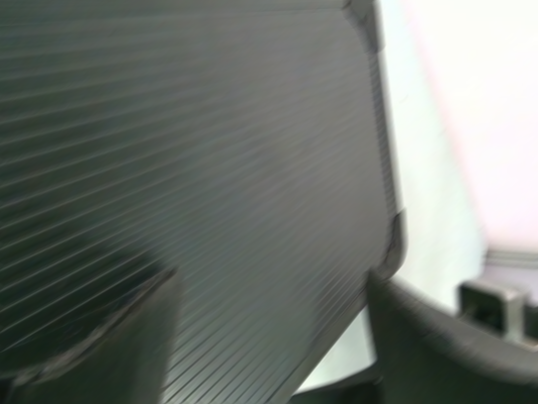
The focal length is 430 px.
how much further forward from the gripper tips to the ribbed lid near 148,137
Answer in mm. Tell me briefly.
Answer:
Roughly 28 mm ahead of the tips.
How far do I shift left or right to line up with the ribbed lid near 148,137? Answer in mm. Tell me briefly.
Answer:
From here, 38 mm left.
